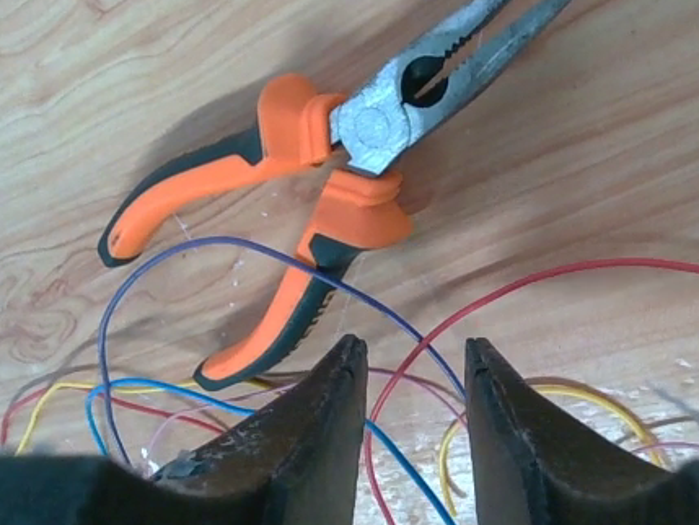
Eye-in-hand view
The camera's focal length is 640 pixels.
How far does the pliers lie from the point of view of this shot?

about 13.9 centimetres

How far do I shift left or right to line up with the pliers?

right 0.5 centimetres

